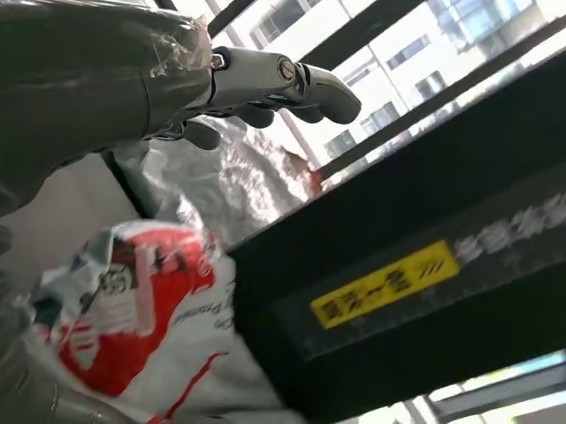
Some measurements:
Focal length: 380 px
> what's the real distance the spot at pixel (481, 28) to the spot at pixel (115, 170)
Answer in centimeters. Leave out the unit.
264
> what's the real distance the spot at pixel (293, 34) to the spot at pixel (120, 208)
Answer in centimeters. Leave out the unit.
267
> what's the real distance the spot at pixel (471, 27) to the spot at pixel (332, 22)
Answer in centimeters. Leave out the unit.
87
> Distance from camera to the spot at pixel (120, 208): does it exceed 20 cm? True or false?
True
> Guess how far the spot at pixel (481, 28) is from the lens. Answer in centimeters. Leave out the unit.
235
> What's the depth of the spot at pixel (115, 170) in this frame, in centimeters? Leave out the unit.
36
